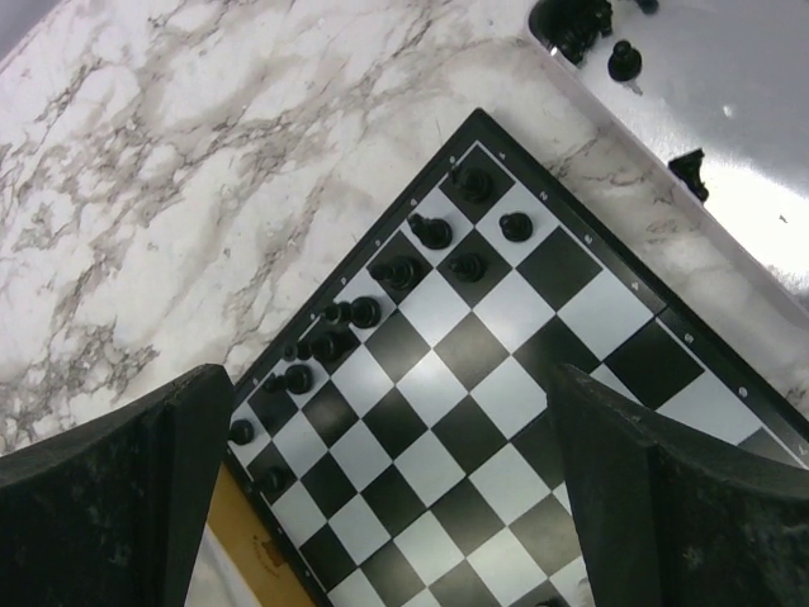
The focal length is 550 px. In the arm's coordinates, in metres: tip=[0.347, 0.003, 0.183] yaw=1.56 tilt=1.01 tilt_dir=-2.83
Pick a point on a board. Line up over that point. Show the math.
Board: at (393, 464)
Where the gripper would land: (531, 357)
Offset right in the picture ~ -0.082 m
Offset up in the picture ~ -0.062 m
Picture right, in the arm's axes = (cos(yaw), sin(yaw)) = (cos(1.56), sin(1.56)) = (0.011, 1.000)
Picture up, in the arm's axes = (-sin(yaw), cos(yaw)) = (-1.000, 0.011)
Move = offset right * picture right + offset up * picture up = -0.082 * (0.011, 1.000) + (-0.062) * (-1.000, 0.011) = (0.061, -0.083) m
New position = tip + move = (0.347, 0.003) + (0.061, -0.083) = (0.408, -0.080) m
Length of the move = sqrt(0.061**2 + (-0.083)**2) = 0.103 m
Lined up already (within 0.02 m)? 0.103 >= 0.02, so no
